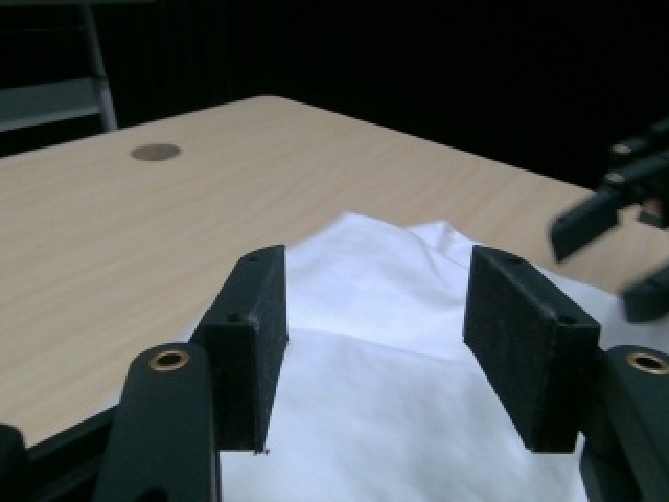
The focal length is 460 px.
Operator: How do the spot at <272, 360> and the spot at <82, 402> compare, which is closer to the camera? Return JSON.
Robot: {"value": "spot at <272, 360>"}
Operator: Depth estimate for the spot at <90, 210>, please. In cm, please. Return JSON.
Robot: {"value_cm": 36.5}
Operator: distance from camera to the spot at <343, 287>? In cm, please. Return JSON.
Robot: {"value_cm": 28.3}
